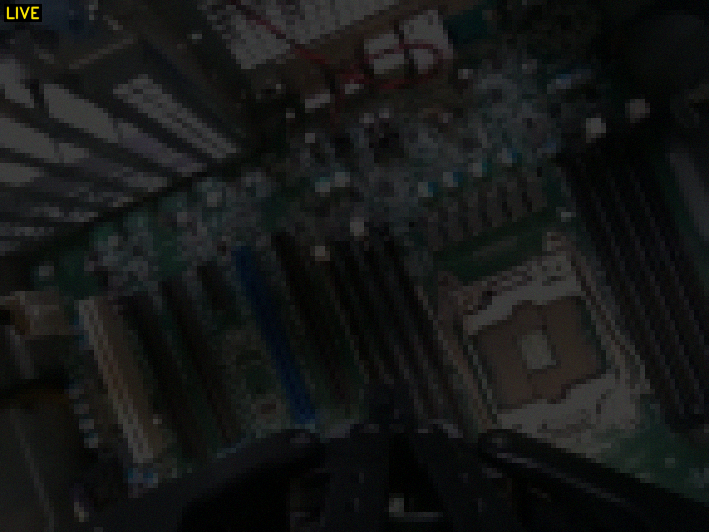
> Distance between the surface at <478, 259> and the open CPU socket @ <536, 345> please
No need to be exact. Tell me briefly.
About 2 inches.
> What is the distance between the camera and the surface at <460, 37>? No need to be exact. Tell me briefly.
The surface at <460, 37> sits about 8 inches away.
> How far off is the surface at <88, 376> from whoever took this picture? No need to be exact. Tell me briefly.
It's about 9 inches away.
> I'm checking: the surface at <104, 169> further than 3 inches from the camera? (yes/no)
yes
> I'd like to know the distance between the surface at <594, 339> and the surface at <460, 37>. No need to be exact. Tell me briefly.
The distance is about 6 inches.
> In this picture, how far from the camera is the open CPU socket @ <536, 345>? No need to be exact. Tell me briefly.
About 8 inches.
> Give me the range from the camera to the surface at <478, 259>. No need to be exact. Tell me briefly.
Around 8 inches.
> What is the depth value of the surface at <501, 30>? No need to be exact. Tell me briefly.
8 inches or so.
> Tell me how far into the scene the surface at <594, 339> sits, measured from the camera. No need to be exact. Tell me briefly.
Looks like 8 inches.
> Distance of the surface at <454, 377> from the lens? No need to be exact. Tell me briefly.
Looks like 8 inches.
